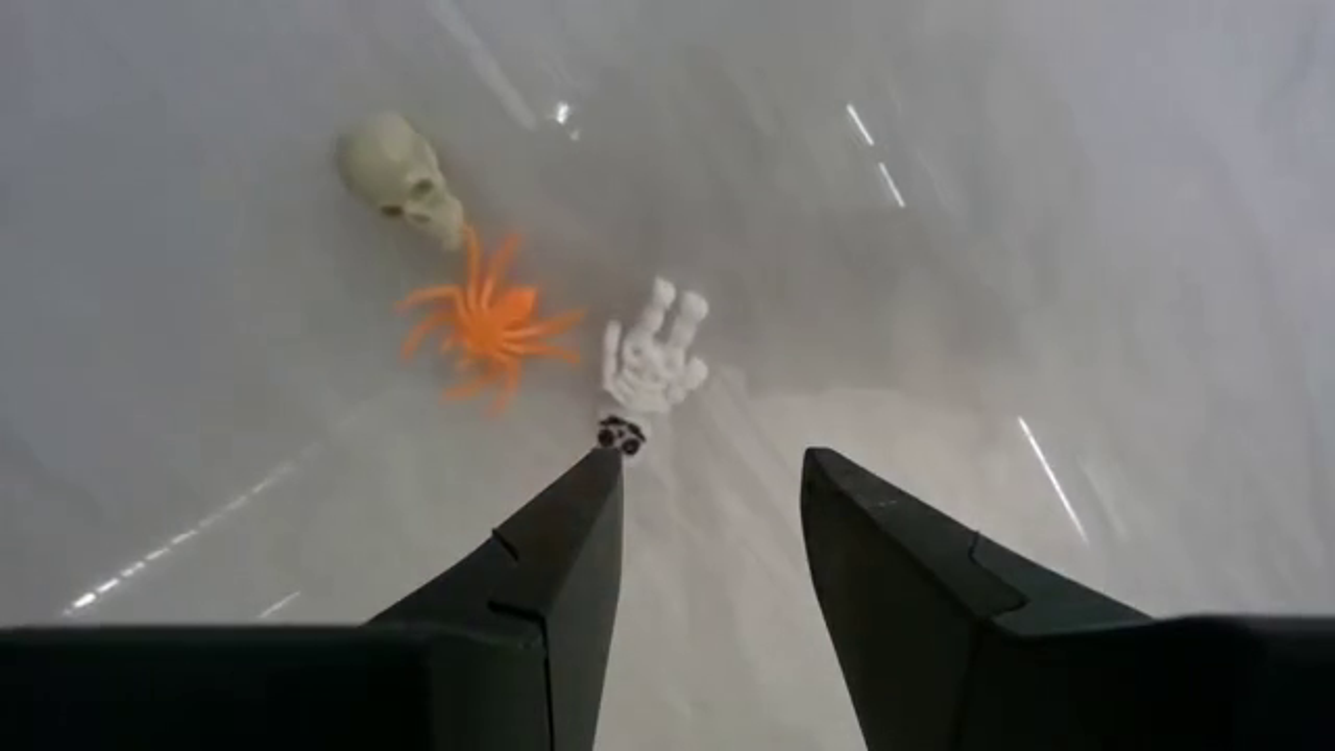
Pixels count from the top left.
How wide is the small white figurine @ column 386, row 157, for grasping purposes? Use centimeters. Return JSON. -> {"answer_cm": 1.5}
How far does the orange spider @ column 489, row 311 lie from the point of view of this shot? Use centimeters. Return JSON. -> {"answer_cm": 13.3}
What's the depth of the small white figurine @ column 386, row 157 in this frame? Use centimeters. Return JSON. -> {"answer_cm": 12.3}
